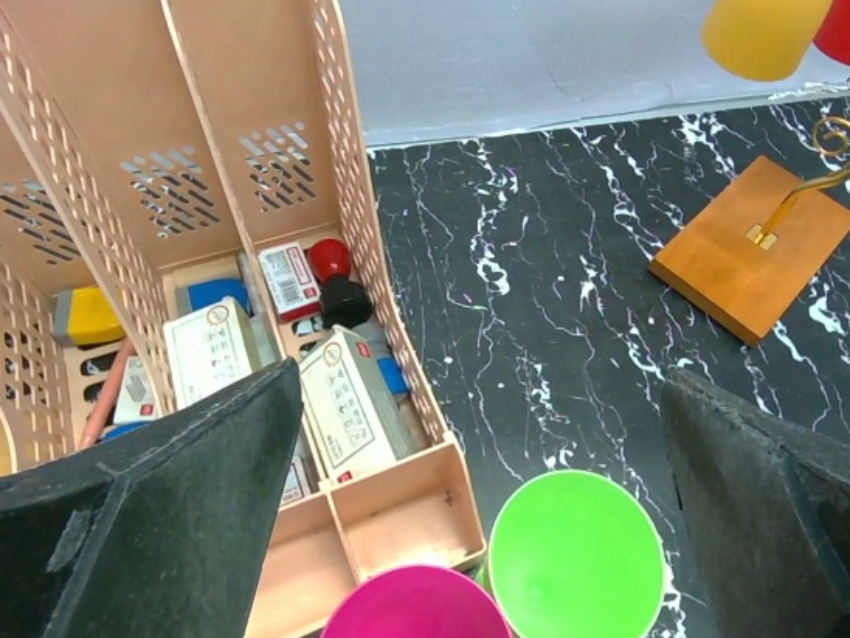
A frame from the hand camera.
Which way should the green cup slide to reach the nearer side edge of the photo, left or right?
right
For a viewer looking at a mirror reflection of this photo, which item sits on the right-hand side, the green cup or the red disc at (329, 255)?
the red disc
